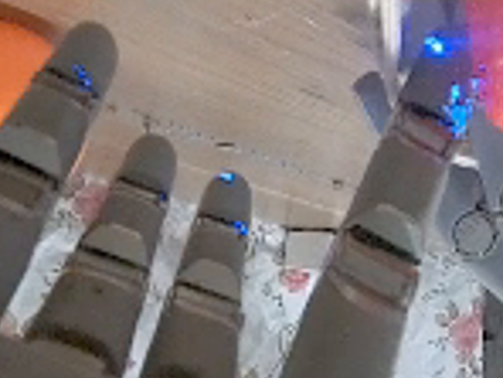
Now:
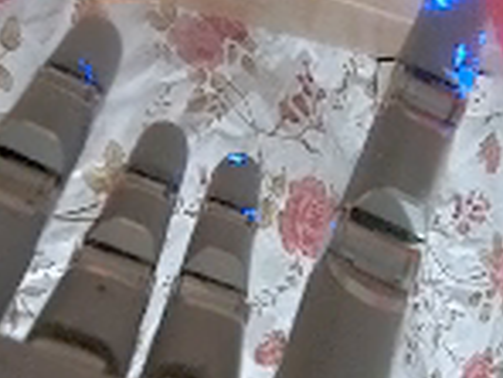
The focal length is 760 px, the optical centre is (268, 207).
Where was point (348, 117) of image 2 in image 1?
[254, 285]
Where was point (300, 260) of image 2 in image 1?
out of view
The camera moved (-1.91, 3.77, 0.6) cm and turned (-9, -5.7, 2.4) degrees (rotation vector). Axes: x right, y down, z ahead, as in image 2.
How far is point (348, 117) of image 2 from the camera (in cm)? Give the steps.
Match in image 1: (254, 285)
Lens distortion: small, but non-square pixels can throw off triangulation
Depth ~ 84.6 cm
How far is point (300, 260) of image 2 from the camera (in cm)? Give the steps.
Match in image 1: out of view, so can't triangulate
Depth ~ 76.9 cm
